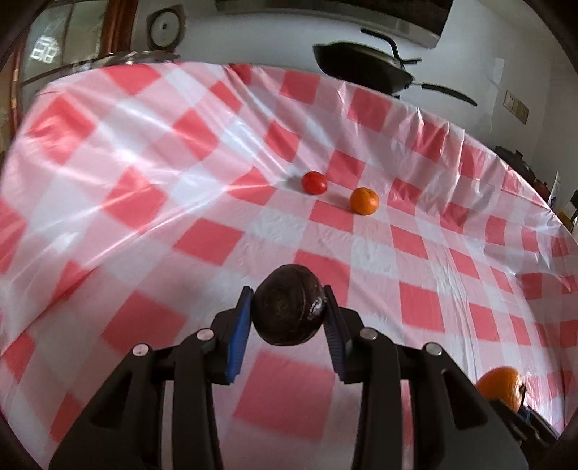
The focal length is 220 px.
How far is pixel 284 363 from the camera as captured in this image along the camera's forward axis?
0.133 meters

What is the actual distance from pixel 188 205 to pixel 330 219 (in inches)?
6.78

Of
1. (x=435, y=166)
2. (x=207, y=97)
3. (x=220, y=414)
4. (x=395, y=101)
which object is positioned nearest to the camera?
(x=220, y=414)

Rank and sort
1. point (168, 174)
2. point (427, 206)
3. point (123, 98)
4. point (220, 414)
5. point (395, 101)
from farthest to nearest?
point (427, 206)
point (395, 101)
point (168, 174)
point (123, 98)
point (220, 414)

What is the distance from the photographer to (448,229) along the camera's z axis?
32.9 cm

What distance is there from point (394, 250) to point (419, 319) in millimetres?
98

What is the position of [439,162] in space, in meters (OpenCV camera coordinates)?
(0.236, -0.120, 0.277)

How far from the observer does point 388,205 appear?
34.1cm

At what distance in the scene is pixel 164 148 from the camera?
0.188 meters

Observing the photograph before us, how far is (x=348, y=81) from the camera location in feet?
1.554

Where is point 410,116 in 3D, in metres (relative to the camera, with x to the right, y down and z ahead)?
(0.179, -0.181, 0.259)

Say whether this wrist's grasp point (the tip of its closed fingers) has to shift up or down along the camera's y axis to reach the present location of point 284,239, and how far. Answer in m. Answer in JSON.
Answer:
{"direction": "up", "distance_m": 0.033}

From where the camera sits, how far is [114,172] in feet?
0.505

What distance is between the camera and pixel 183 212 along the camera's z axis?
0.743 feet

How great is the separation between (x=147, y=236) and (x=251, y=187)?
0.150 m

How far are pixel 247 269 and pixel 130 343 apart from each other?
0.386 ft

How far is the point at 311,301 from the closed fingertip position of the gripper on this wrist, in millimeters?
34

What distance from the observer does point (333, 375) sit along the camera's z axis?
130mm

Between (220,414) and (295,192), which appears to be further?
(295,192)

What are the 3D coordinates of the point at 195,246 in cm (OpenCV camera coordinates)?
(-9.0, 0.8, 20.0)

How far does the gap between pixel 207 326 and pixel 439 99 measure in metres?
1.053

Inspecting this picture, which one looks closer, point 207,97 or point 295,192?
point 207,97

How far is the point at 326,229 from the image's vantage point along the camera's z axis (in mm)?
258

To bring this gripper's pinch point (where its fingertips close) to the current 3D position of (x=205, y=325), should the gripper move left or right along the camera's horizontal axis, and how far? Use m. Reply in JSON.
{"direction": "left", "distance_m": 0.060}

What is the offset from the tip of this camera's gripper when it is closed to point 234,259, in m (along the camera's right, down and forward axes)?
(-0.049, -0.016, 0.067)

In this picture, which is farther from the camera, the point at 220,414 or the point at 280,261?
the point at 280,261

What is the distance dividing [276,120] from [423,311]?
1.075ft
